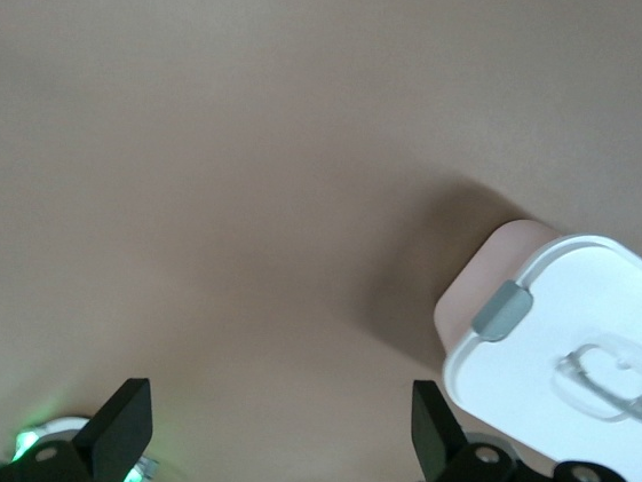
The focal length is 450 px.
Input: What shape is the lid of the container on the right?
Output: It looks like a rectangle with rounded corners.
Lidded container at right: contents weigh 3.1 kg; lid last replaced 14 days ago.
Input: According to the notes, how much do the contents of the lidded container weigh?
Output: The contents of the lidded container weigh 3.1 kg.
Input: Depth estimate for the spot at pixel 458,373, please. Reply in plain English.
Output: 18.9 in or so.
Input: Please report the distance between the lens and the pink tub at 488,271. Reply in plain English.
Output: Roughly 20.4 in from the viewpoint.
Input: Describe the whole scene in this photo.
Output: A plain beige surface fills most of the view, with two black gripper fingers reaching in from the bottom edge. At the right is a pale pink container with a white lid, a grey clip and a handle, casting a soft shadow. In the lower left corner, a partly hidden object glows green.
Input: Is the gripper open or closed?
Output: It is open.
